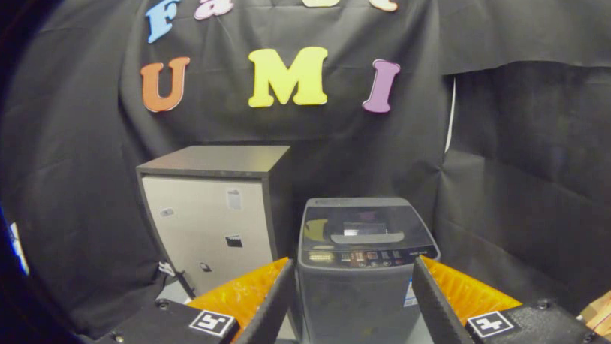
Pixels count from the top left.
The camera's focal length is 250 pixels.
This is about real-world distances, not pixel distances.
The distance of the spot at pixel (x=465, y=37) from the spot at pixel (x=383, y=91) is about twenty inches.
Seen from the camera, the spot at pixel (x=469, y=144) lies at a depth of thirty-six inches.
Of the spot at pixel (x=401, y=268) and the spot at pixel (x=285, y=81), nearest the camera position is the spot at pixel (x=401, y=268).
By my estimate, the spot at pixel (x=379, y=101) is forty-three inches from the camera.
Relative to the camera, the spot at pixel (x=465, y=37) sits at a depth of twenty-nine inches.
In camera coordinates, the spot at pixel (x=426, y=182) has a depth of forty-four inches.
